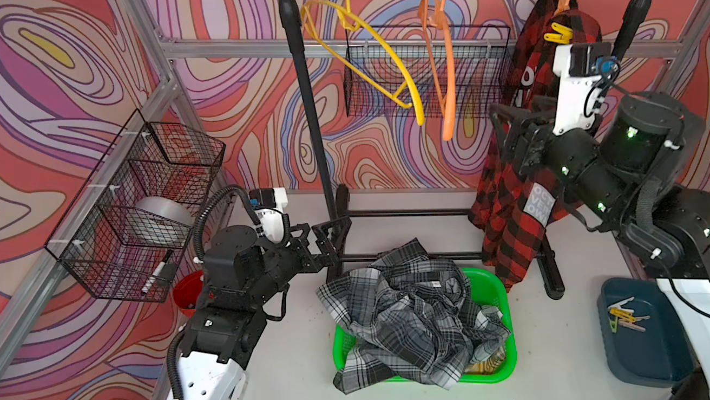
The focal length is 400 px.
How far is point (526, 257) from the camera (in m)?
0.794
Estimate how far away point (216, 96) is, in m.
1.007
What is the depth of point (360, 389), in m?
0.745
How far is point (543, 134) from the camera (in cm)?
43.6
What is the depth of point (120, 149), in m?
0.769
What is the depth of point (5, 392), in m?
0.556
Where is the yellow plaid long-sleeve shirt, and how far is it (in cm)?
(482, 367), 83.8 cm
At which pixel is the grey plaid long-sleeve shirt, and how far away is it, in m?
(411, 316), 0.769 m
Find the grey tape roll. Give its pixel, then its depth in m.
(157, 217), 0.701 m
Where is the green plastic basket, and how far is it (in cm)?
(488, 288), 92.2 cm
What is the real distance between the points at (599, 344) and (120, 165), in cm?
107.7
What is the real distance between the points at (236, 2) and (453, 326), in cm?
82.4
